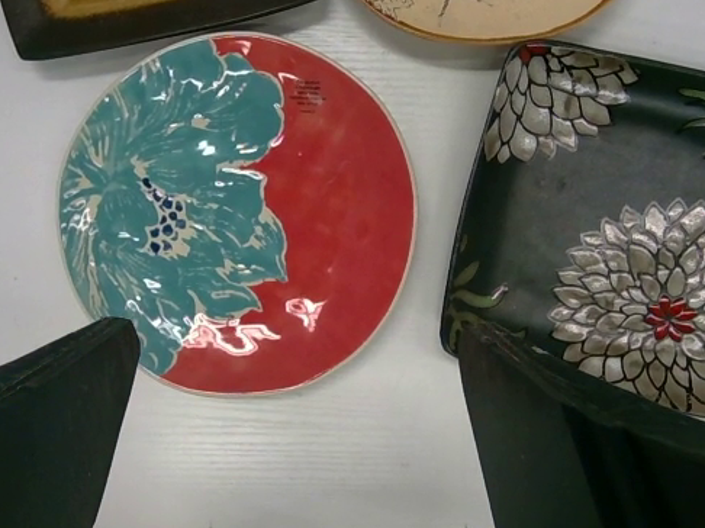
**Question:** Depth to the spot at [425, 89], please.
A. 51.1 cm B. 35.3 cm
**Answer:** B

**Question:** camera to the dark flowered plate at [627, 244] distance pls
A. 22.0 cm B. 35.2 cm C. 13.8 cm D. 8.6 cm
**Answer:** B

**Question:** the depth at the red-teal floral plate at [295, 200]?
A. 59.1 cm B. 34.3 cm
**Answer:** B

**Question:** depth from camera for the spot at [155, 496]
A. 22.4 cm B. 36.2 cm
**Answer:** B

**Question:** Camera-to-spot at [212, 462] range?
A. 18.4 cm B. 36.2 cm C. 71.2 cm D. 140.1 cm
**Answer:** B

